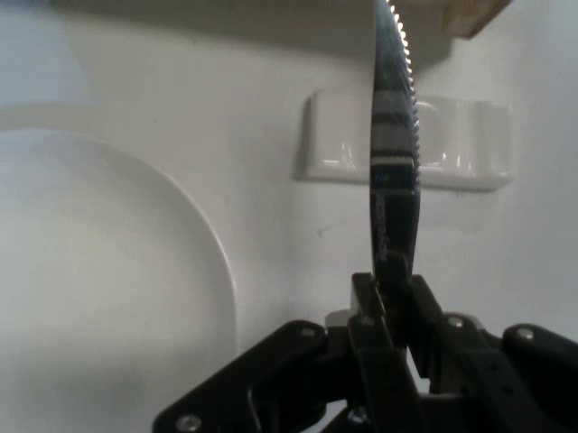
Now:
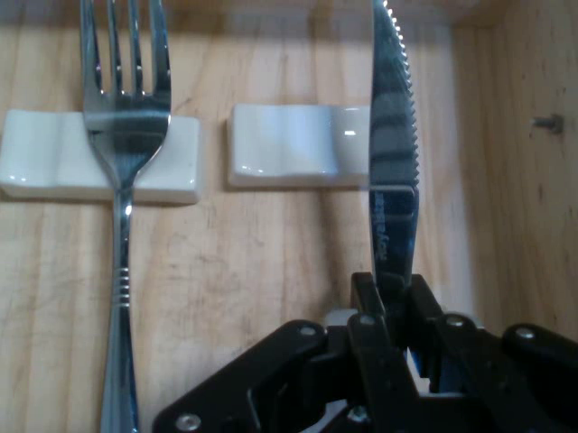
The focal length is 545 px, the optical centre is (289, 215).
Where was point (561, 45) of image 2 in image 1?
out of view
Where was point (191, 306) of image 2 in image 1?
out of view
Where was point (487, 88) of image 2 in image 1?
out of view
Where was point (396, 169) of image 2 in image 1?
moved
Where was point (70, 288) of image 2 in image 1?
out of view
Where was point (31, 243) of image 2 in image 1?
out of view
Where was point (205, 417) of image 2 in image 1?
on the gripper
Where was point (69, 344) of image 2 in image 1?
out of view
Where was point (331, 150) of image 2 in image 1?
out of view
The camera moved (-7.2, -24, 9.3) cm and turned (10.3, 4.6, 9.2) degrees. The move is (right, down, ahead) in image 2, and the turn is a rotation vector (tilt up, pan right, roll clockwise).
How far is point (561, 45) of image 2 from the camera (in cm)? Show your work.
In image 1: out of view, so can't triangulate
Depth ≈ 20.6 cm
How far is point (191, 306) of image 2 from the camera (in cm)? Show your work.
In image 1: out of view, so can't triangulate
Depth ≈ 21.9 cm
